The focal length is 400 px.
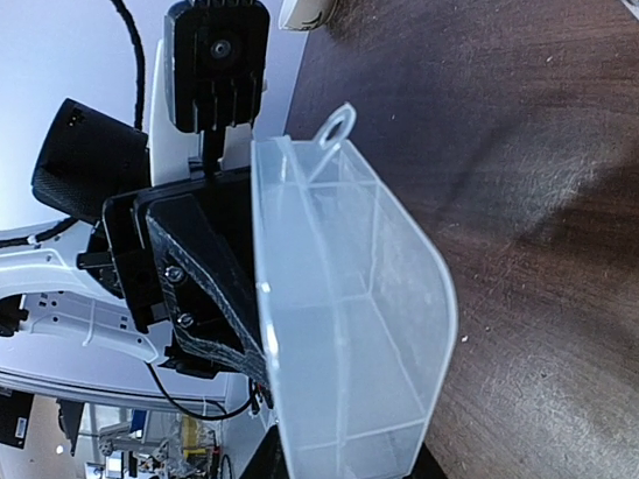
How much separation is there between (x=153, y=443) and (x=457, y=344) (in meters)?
1.046

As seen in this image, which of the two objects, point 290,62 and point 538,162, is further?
point 290,62

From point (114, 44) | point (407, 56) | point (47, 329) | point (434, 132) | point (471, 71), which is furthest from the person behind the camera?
point (114, 44)

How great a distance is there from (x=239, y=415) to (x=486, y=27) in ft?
2.240

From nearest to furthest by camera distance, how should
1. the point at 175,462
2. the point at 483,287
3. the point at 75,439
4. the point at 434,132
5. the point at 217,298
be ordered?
the point at 217,298 < the point at 483,287 < the point at 434,132 < the point at 75,439 < the point at 175,462

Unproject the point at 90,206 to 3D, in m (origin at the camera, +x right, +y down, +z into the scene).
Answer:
(-0.134, -0.018, 0.203)

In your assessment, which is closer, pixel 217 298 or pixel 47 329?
pixel 217 298

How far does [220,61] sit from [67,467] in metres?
5.267

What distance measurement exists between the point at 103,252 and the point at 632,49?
35.0cm

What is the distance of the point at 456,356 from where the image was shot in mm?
211

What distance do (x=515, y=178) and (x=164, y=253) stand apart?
171 millimetres

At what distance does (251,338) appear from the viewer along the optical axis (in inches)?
4.10

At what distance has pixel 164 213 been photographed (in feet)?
0.437

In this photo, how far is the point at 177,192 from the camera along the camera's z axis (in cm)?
14.4

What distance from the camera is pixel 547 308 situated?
0.524ft

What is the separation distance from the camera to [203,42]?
0.119 meters

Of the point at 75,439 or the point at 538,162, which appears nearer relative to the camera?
the point at 538,162

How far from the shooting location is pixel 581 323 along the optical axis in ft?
0.463

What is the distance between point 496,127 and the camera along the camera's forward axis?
0.206 meters

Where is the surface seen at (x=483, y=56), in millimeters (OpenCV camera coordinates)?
(104, -117, 219)

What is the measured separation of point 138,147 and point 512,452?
0.255 meters

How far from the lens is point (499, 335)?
0.184 m

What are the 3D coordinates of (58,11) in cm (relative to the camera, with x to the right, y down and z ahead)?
(-47.4, -40.4, 52.0)
